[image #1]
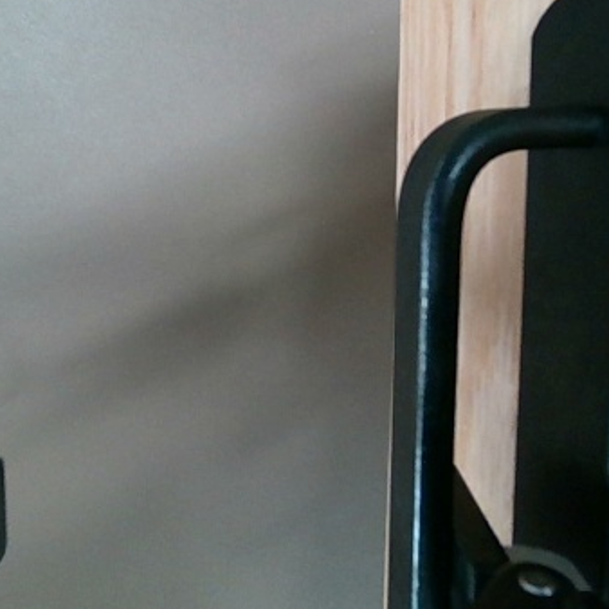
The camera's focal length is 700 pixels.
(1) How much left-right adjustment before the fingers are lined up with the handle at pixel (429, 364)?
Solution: right by 4.1 cm
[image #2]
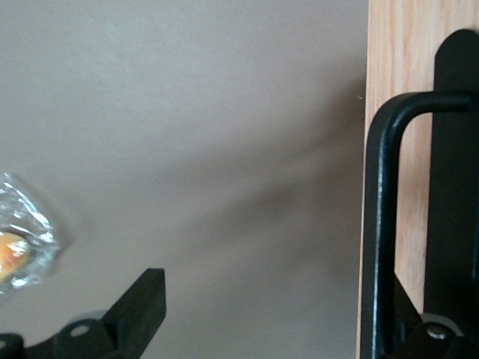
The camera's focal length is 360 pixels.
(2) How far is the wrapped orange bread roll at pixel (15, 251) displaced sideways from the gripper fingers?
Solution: left by 22.9 cm
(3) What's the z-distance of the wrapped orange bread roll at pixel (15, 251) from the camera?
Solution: 30.8 cm
